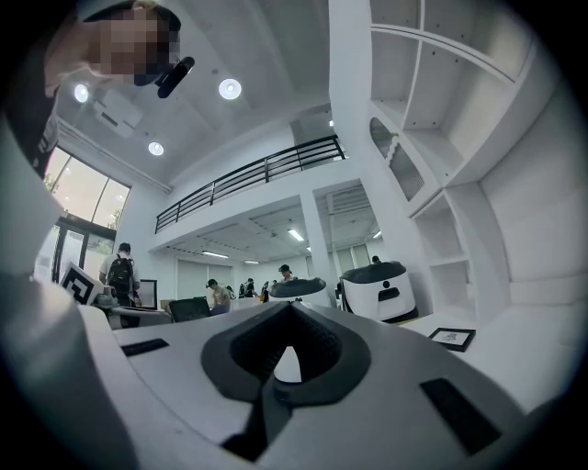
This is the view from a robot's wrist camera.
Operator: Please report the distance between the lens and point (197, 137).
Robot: ~3.31 m
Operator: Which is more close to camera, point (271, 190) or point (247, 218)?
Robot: Point (271, 190)
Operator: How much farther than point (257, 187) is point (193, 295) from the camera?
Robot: ~2.05 m
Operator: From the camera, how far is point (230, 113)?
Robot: ~2.96 m
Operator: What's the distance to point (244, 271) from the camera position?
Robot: ~6.59 m
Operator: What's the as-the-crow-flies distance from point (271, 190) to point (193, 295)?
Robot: ~5.34 m
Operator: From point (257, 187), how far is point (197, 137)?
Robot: ~3.24 m
